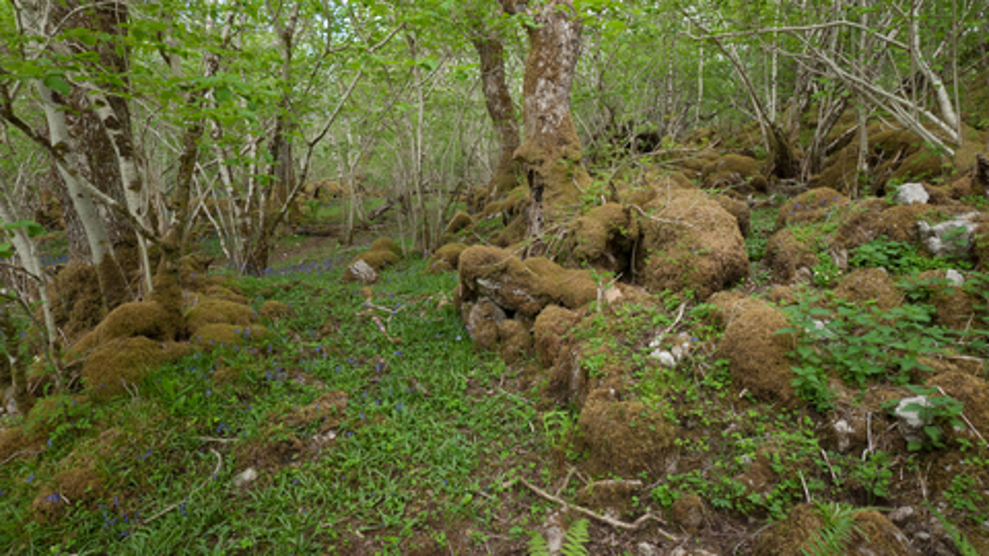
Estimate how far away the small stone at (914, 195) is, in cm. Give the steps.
Opposite edges: (895, 194), (929, 194)
Actual span: about 33.7 cm
Apparent span = 929 - 895 = 34 px
Focal length: about 440 px
Depth = focal length * actual span / apparent span = 440 * 33.7 / 34 = 436.1 cm
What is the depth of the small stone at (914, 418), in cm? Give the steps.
Opposite edges: (910, 396), (910, 442)
Actual span: about 24.9 cm
Apparent span = 442 - 396 = 46 px
Depth = focal length * actual span / apparent span = 440 * 24.9 / 46 = 238.2 cm
